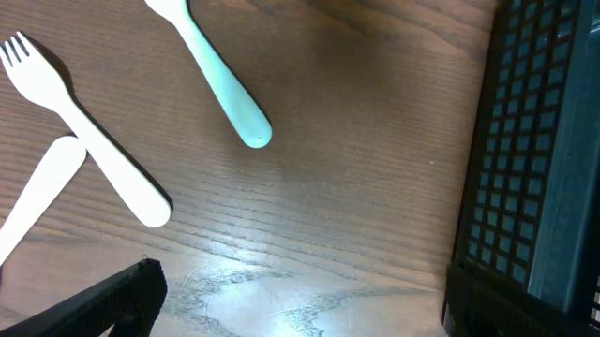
If the image gets a direction arrow showing which way the gripper must move to reach the white handle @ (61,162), does it point left or right?
=> left
Would cropping away the right half of this picture keep the white handle in view?
=> yes
